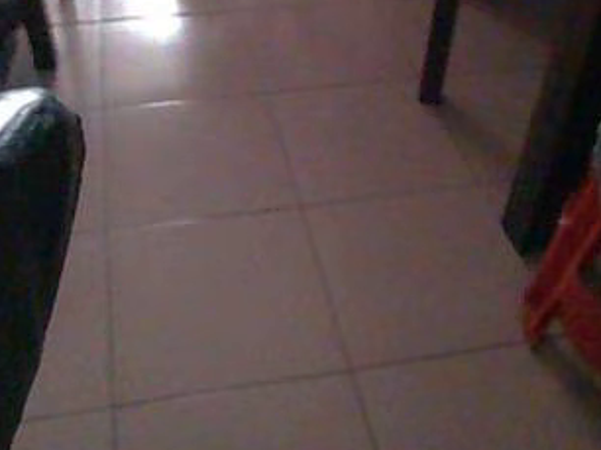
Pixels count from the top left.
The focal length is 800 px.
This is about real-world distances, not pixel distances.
Determine the distance from the point at (594, 405) to the point at (578, 319).
125 millimetres
What distance is the point at (57, 67) from the camera at?
1356 millimetres
Please tell me the depth of the point at (254, 405) as seen from the camera.
931 millimetres
What's the length of the vector from the point at (26, 203) to the point at (431, 97)?
1288 millimetres
